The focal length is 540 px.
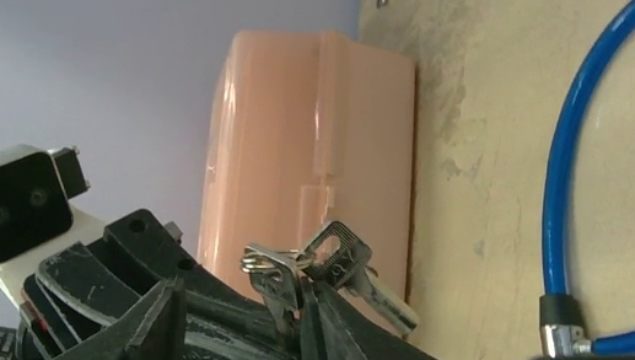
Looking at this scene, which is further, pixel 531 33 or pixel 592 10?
pixel 531 33

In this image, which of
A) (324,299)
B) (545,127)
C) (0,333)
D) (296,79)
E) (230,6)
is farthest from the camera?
(230,6)

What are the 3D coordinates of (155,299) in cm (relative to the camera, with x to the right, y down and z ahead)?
(-3.6, 2.7, 11.5)

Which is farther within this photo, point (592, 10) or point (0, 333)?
point (592, 10)

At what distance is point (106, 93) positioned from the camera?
29.79 inches

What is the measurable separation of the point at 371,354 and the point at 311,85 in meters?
0.497

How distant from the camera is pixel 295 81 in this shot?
56.5cm

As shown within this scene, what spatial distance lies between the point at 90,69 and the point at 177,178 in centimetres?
20.8

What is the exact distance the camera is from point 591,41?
1.258 feet

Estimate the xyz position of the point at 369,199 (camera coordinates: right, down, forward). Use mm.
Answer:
(52, 21, 571)

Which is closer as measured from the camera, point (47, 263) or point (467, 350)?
point (47, 263)

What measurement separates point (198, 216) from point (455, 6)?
438 mm

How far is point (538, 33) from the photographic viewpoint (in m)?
0.436

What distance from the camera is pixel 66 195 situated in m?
0.242

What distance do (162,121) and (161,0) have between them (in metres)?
0.191

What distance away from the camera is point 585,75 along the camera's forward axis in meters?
0.371

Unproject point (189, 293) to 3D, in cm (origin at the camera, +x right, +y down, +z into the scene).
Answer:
(-4.6, 4.1, 18.8)

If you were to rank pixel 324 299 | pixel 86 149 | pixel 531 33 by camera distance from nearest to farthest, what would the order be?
pixel 324 299 → pixel 531 33 → pixel 86 149

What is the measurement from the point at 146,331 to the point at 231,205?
17.49 inches

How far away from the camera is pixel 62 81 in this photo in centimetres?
74.0

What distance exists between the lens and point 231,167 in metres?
0.541

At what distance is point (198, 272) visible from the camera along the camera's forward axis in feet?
0.672

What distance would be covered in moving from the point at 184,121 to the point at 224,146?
0.857 ft
